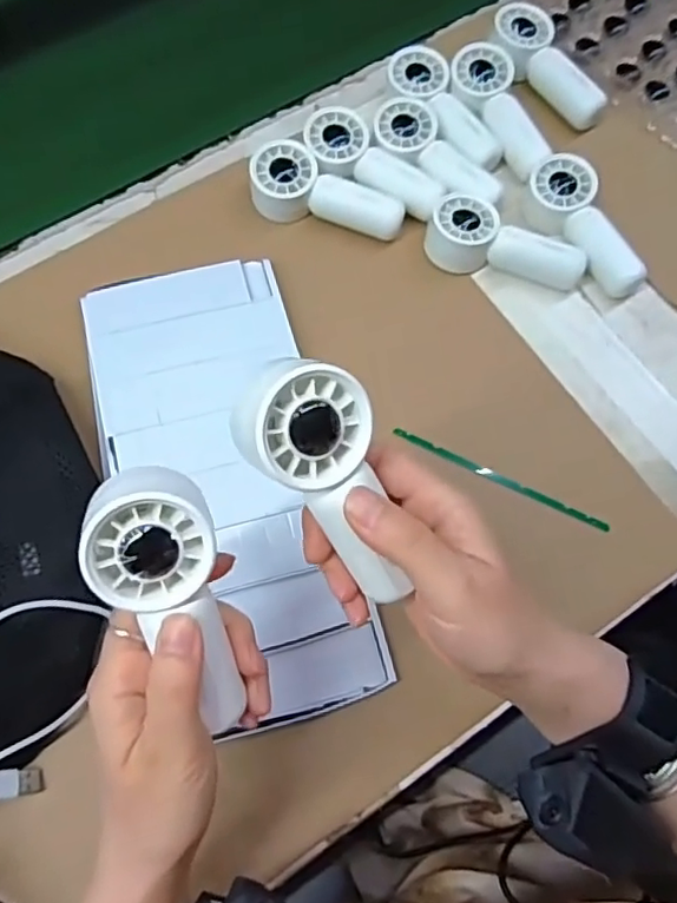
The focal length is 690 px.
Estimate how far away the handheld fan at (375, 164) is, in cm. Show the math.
Endpoints: (311, 115), (429, 217)
Actual span ~ 11.3 cm
Span in the image = sqrt((429 - 311)**2 + (217 - 115)**2) = 156 px
Distance from the camera = focal length * actual span / span in the image = 690 * 11.3 / 156 = 50.0 cm
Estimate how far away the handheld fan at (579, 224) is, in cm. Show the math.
Endpoints: (547, 156), (622, 298)
Actual span ~ 11.5 cm
Span in the image = sqrt((622 - 547)**2 + (298 - 156)**2) = 161 px
Distance from the camera = focal length * actual span / span in the image = 690 * 11.5 / 161 = 49.3 cm
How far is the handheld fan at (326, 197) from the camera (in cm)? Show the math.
Endpoints: (249, 180), (403, 207)
Actual span ~ 11.3 cm
Span in the image = sqrt((403 - 249)**2 + (207 - 180)**2) = 156 px
Distance from the camera = focal length * actual span / span in the image = 690 * 11.3 / 156 = 50.0 cm
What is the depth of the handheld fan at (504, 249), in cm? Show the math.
Endpoints: (428, 223), (585, 274)
Actual span ~ 11.6 cm
Span in the image = sqrt((585 - 428)**2 + (274 - 223)**2) = 165 px
Distance from the camera = focal length * actual span / span in the image = 690 * 11.6 / 165 = 48.5 cm
